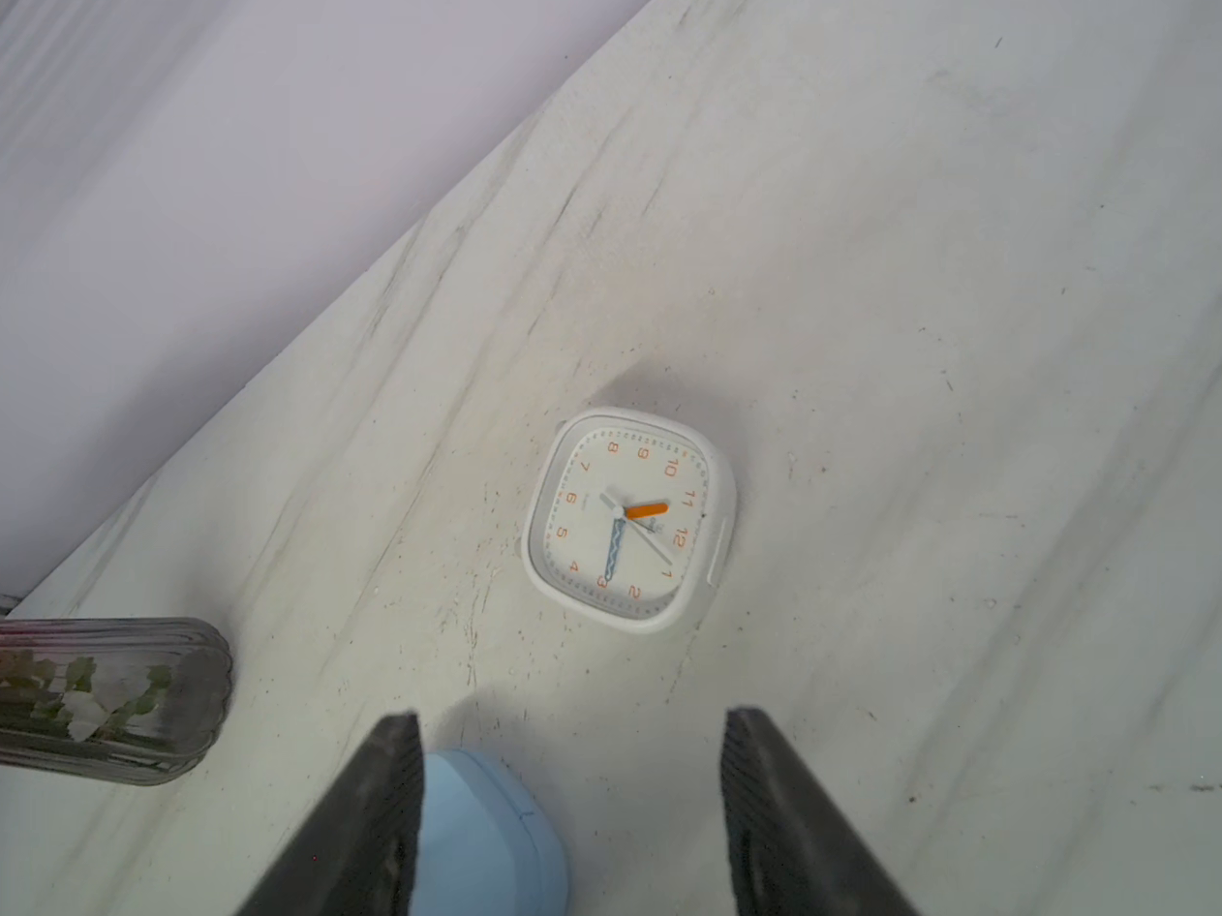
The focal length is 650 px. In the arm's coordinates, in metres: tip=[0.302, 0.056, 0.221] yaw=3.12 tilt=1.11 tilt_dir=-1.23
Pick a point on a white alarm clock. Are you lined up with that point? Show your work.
White alarm clock: pixel (627, 522)
Where the gripper would land if lowered straight down: (887, 773)
Offset right in the image ≈ -0.084 m
Offset up in the image ≈ 0.094 m
Image right, in the arm's axes = (cos(yaw), sin(yaw)) = (cos(3.12), sin(3.12)) = (-1.000, 0.022)
Image up, in the arm's axes = (-sin(yaw), cos(yaw)) = (-0.022, -1.000)
Move = offset right · image right + offset up · image up = -0.084 · (-1.000, 0.022) + 0.094 · (-0.022, -1.000) = (0.082, -0.096) m
Target = tip + move = (0.302, 0.056) + (0.082, -0.096) = (0.384, -0.040) m
Length of the move = √(0.082² + (-0.096)²) = 0.126 m
Lined up (within 0.02 m)? 0.126 ≥ 0.02, so no
